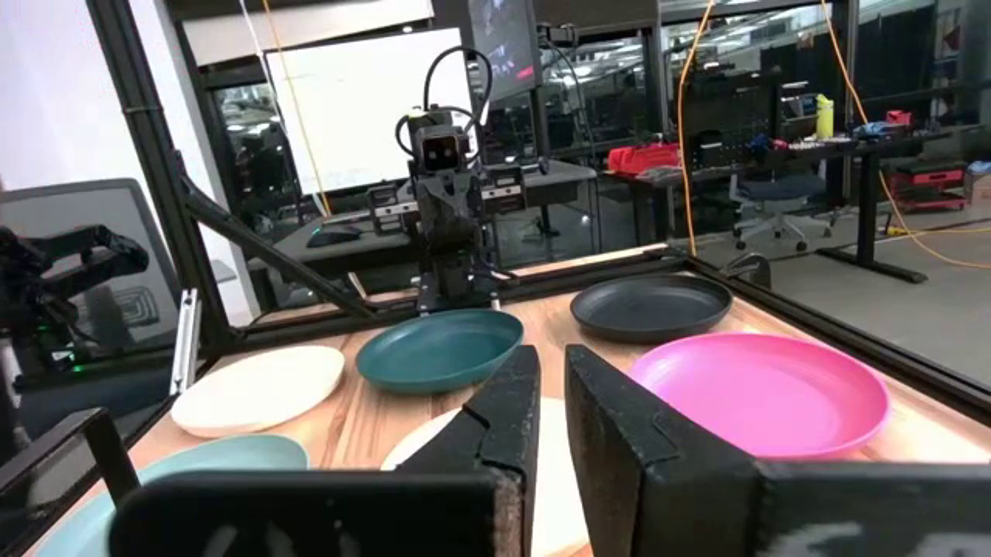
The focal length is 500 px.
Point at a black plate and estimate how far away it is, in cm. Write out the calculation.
Pixel: (658, 308)
Endpoints: (574, 314), (730, 304)
Span in the image = √((730 - 574)² + (314 - 304)²) = 156 px
Physical span ≈ 19.0 cm
Depth = focal length × physical span / span in the image = 500 × 19.0 / 156 = 60.9 cm
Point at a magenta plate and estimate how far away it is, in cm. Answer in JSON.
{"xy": [776, 392], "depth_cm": 44.3}
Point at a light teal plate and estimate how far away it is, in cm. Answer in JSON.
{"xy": [250, 451], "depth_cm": 46.5}
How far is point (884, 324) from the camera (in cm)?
235.0
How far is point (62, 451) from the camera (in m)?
0.42
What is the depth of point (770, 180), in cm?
341.5
